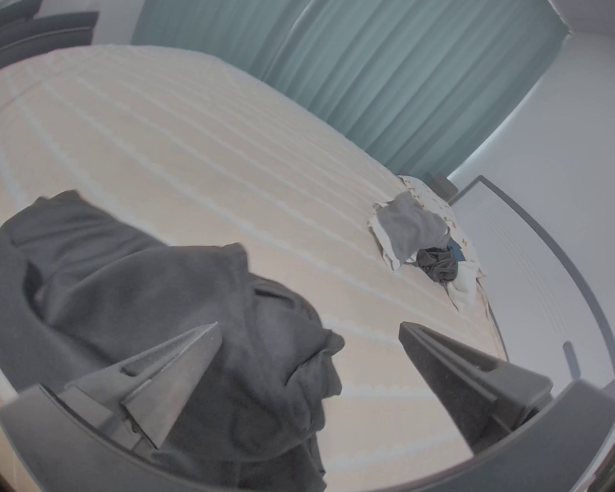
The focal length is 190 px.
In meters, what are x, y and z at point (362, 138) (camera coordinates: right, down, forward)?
(0.437, -0.844, 1.363)

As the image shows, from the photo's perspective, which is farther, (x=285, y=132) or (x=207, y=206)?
(x=285, y=132)

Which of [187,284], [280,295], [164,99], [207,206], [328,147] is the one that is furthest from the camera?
[328,147]

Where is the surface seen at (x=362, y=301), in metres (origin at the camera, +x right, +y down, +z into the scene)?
(0.081, 0.083, 0.277)

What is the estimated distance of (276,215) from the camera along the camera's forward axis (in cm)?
28.1

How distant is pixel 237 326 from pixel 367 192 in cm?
55.8

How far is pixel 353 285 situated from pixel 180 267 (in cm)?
23.1

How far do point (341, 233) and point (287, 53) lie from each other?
1529mm

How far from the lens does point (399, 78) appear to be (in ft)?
3.29

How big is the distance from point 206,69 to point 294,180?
0.76 meters

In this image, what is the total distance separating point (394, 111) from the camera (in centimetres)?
117.3

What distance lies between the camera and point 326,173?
1.598 feet

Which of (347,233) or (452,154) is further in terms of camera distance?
(452,154)

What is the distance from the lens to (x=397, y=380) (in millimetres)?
221

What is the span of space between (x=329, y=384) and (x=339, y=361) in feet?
0.13

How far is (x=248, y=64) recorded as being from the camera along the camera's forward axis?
1.09 meters

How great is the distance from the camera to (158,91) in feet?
0.95

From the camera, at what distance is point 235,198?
0.825 ft

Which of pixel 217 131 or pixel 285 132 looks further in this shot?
pixel 285 132

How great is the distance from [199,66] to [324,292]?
100.1cm

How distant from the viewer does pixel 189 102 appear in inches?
13.12

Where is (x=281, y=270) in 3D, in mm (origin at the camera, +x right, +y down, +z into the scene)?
(-30, 30, 228)

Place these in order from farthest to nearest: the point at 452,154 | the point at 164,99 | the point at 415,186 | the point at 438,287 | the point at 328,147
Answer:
the point at 452,154
the point at 415,186
the point at 328,147
the point at 438,287
the point at 164,99
